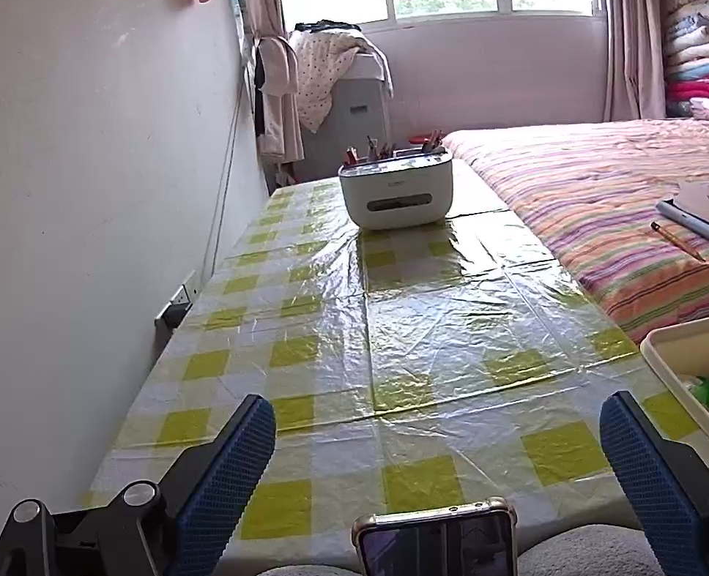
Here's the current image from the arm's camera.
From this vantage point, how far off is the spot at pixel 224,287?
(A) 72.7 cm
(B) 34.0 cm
A
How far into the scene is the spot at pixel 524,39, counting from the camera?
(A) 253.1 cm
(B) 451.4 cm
A
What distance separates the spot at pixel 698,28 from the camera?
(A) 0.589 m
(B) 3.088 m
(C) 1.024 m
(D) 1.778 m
D
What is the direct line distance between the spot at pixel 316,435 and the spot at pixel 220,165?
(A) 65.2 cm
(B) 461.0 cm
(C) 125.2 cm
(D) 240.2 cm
C
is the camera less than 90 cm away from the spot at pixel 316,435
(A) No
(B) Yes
B
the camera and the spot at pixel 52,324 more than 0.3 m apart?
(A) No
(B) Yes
B
